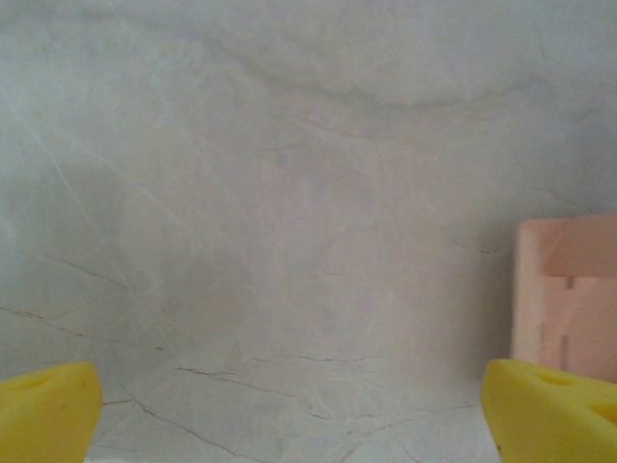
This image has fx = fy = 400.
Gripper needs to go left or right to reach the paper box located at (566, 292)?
right
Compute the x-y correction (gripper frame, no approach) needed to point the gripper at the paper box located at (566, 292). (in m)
0.151 to the right / 0.051 down
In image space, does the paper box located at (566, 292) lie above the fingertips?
yes
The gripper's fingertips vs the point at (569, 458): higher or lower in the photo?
higher
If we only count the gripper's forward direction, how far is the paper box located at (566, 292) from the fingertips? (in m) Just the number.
0.109
